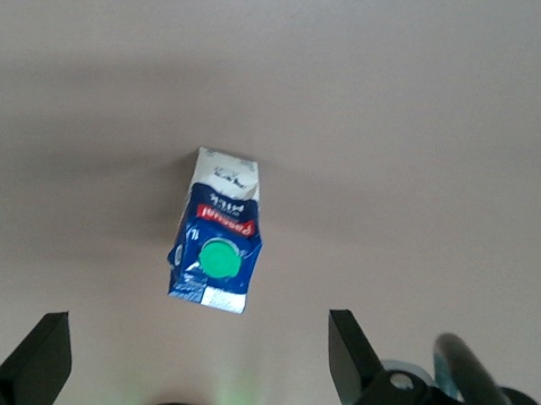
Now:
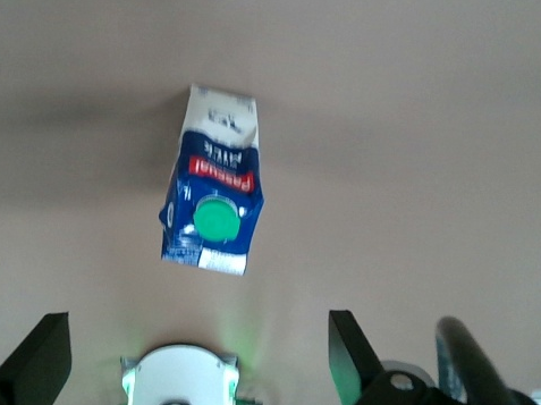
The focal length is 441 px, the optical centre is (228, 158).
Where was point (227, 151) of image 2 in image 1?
[230, 202]
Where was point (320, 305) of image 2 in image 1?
[317, 367]
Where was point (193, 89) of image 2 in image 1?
[201, 150]
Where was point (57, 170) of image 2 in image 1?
[72, 221]
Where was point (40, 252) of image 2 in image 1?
[47, 301]
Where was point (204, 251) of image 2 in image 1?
[208, 288]
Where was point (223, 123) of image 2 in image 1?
[228, 178]
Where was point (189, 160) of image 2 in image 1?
[197, 207]
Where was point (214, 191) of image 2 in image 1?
[219, 234]
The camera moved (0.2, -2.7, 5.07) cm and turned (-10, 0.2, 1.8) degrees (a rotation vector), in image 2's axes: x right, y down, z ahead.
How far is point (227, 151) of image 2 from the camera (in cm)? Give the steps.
In image 1: (230, 202)
Lens distortion: small
Without the rotation = (230, 202) rotated by (10, -0.2, -1.8) degrees = (229, 125)
Disparity in y = 125 - 151 = -26 px
Pixels from centre = 125 - 158 = -33 px
Depth = (focal length · move down - pixels from centre · move ahead) / disparity = (441 · (-2.7) - (-33) · 5.07) / (-26) = (-1190.7 - (-167.31)) / (-26) = -1023.39 / (-26) = 39.4 cm
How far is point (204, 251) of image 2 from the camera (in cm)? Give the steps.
In image 1: (208, 288)
Lens distortion: small
Without the rotation = (208, 288) rotated by (10, -0.2, -1.8) degrees = (210, 208)
Disparity in y = 208 - 251 = -43 px
Pixels from centre = 208 - 158 = 50 px
Depth = (focal length · move down - pixels from centre · move ahead) / disparity = (441 · (-2.7) - 50 · 5.07) / (-43) = (-1190.7 - 253.5) / (-43) = -1444.2 / (-43) = 33.6 cm
